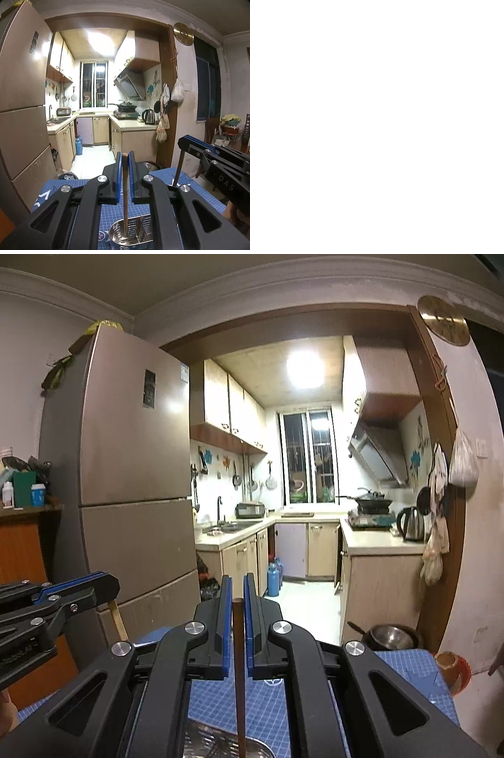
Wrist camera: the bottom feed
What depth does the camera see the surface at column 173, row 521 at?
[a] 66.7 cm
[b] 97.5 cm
b
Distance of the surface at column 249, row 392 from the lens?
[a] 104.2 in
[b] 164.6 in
a
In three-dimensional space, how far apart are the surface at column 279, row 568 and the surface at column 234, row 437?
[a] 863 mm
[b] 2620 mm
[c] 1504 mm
c
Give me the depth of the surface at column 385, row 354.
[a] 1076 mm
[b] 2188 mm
a
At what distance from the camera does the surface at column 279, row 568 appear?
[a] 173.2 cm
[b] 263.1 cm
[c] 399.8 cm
b
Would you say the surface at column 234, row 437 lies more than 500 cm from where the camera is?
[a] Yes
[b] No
b
